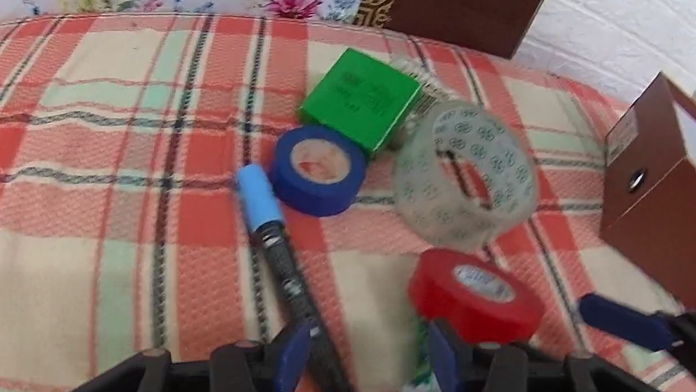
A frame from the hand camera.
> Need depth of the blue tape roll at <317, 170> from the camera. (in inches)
9.4
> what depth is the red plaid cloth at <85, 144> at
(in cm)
21.3
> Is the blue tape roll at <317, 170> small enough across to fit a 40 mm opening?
Nope.
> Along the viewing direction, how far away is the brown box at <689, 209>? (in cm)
24.7
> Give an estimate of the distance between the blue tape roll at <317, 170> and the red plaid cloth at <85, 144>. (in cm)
14.8
